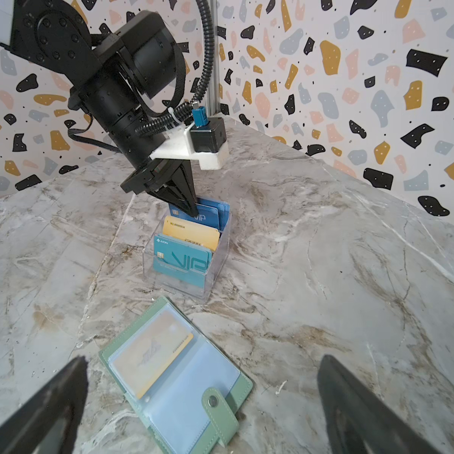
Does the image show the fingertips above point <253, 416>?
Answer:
yes
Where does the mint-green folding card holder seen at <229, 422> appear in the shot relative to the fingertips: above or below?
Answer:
below
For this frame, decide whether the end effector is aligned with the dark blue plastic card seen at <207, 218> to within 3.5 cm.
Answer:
no
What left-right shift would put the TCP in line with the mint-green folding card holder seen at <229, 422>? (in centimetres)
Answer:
right by 2.7
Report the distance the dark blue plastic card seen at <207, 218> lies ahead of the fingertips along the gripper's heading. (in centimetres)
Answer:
29.1
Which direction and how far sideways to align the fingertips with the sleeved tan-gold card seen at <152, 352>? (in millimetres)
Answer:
left by 58
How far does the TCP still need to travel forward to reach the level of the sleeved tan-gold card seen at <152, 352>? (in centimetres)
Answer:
14.6
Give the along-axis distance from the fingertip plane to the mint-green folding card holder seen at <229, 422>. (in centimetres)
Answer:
7.6
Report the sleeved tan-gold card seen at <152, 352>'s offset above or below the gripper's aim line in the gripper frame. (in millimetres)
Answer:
down by 177
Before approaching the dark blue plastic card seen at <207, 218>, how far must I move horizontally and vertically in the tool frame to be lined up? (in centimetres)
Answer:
right by 1.0, down by 8.1
